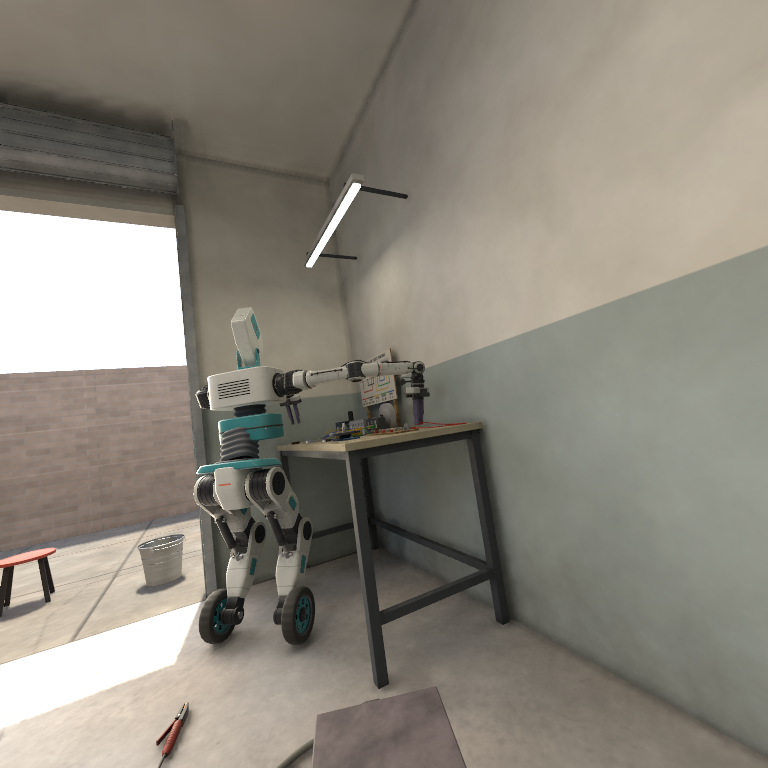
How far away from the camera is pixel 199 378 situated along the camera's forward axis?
7.397 feet

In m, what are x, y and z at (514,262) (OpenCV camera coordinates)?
(0.475, -0.442, 1.325)

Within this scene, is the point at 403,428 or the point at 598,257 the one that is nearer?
the point at 598,257

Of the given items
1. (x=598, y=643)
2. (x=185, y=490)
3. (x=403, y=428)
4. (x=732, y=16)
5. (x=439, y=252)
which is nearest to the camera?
(x=732, y=16)

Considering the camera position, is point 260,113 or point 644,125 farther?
point 260,113

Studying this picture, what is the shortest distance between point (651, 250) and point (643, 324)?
187 millimetres

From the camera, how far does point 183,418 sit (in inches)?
206.60

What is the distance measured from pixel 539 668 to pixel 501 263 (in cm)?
139.3

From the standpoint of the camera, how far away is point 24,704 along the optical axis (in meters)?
1.362

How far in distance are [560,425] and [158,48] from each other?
250.9 centimetres

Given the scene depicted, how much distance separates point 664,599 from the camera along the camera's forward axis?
0.969 m

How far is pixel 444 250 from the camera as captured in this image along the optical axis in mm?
1676

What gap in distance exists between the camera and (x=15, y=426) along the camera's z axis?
4.437 m

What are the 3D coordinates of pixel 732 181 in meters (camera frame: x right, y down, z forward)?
(0.755, -0.438, 0.788)

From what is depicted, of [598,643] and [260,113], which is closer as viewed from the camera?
[598,643]

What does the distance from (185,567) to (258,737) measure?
2.010 meters

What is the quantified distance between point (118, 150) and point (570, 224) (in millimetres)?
2321

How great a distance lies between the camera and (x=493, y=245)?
1.409m

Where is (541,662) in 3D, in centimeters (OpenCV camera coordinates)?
(52.0, 92.0, 120.2)

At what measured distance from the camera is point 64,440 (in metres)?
4.621

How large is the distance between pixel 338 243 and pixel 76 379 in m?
4.294

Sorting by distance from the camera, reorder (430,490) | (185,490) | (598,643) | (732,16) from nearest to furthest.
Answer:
(732,16) < (598,643) < (430,490) < (185,490)

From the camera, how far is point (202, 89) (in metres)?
2.005
